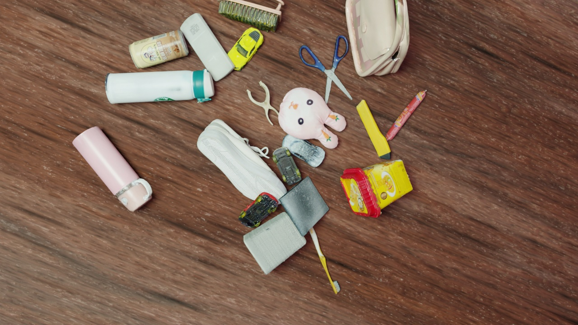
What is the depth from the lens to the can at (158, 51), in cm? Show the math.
Edges: (131, 57), (185, 41)
Actual size parallel to the image plane ≈ 12.5 cm
Size in pixels = √((185 − 131)² + (57 − 41)²) = 56 px
Focal length ≈ 410 px
Distance = focal length × actual size / size in pixels = 410 × 12.5 / 56 = 91.5 cm
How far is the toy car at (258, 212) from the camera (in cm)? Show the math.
Edges: (244, 225), (273, 196)
Actual size parallel to the image plane ≈ 9.3 cm
Size in pixels = √((273 − 244)² + (225 − 196)²) = 41 px
Distance = focal length × actual size / size in pixels = 410 × 9.3 / 41 = 93.0 cm
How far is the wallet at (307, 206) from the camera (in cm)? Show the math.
Edges: (293, 187), (316, 222)
Actual size parallel to the image plane ≈ 9.6 cm
Size in pixels = √((316 − 293)² + (222 − 187)²) = 42 px
Distance = focal length × actual size / size in pixels = 410 × 9.6 / 42 = 93.7 cm
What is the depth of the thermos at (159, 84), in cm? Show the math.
Edges: (105, 90), (213, 85)
Actual size parallel to the image plane ≈ 24.0 cm
Size in pixels = √((213 − 105)² + (90 − 85)²) = 108 px
Distance = focal length × actual size / size in pixels = 410 × 24.0 / 108 = 91.1 cm
